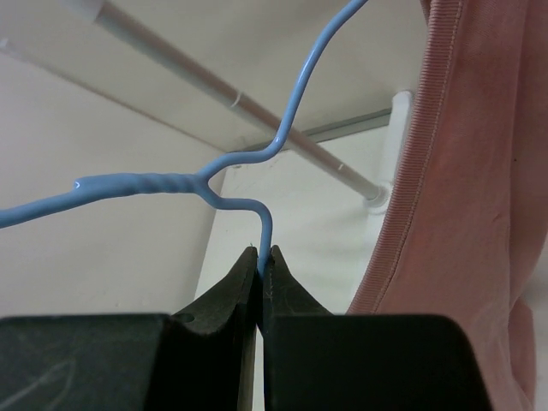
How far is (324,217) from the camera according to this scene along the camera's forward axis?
63.0cm

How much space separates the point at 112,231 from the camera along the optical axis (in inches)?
31.24

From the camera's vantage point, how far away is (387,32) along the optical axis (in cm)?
45.0

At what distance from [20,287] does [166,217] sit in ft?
1.100

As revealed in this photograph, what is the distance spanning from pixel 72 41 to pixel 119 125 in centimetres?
22.4

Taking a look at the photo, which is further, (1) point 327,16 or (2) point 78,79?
(2) point 78,79

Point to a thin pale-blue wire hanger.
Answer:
(171, 184)

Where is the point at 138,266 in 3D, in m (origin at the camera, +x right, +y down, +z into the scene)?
(-0.339, 0.145, 0.830)

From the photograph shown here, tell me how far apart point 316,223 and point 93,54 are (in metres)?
0.529

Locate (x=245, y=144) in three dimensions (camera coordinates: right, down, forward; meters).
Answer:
(-0.082, -0.173, 0.918)

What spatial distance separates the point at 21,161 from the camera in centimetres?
68.3

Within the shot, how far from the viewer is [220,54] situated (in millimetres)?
567

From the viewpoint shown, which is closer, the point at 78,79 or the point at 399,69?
the point at 399,69

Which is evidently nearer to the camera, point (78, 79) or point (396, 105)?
point (396, 105)

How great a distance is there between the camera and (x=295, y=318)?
0.111 feet

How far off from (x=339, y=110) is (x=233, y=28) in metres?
0.249

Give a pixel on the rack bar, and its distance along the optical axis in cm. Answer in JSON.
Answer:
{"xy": [231, 94], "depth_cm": 32.5}

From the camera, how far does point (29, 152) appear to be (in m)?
0.692

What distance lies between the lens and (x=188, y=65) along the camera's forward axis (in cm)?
29.3
